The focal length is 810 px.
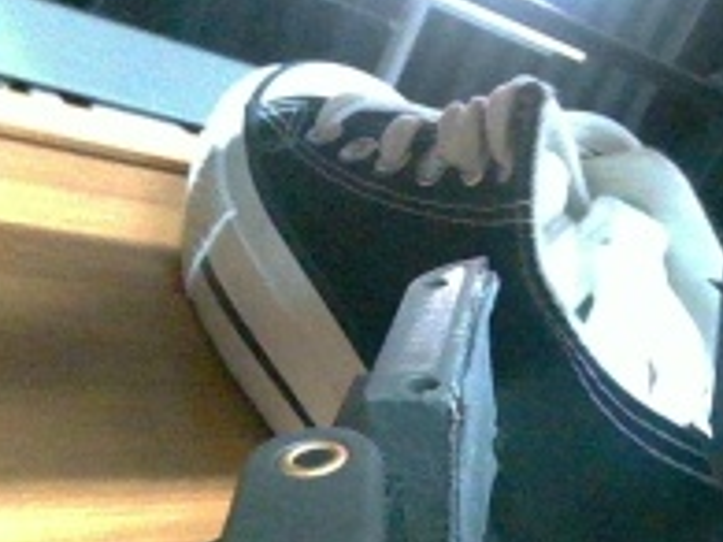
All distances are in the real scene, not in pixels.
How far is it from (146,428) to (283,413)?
1.00 inches

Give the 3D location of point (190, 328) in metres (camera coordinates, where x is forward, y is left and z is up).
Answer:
(0.195, 0.037, -0.013)

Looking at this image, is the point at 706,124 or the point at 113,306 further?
the point at 706,124

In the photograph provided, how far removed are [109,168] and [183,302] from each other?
0.201ft

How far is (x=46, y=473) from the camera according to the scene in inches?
5.77

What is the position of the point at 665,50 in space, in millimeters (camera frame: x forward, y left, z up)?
(1317, -517, 380)

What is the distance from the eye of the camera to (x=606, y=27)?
134.8 centimetres

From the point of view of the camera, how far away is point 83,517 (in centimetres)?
14.1

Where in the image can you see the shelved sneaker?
[569,443]

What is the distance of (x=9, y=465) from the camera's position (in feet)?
0.476

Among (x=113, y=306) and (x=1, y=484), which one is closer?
(x=1, y=484)

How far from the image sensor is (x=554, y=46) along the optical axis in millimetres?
1276

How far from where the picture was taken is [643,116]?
1.359 m

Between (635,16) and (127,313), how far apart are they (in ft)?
4.348

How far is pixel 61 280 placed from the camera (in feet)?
0.634

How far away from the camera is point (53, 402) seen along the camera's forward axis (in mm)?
161

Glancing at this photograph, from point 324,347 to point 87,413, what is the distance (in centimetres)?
4.5

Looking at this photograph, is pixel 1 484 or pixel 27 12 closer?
pixel 1 484
